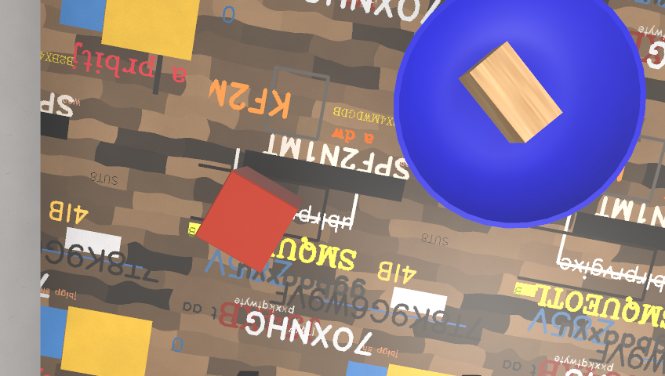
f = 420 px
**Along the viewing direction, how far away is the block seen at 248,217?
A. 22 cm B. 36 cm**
A

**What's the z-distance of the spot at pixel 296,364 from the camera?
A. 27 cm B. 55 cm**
A

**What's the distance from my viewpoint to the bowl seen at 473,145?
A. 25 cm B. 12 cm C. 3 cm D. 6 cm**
A

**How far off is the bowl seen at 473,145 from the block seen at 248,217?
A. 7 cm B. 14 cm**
B

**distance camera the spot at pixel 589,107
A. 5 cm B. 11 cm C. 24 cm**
C

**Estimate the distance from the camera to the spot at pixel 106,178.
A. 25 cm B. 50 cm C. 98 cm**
A

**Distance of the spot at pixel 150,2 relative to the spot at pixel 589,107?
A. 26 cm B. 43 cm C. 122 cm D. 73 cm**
A

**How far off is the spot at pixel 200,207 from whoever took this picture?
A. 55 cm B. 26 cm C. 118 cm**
B

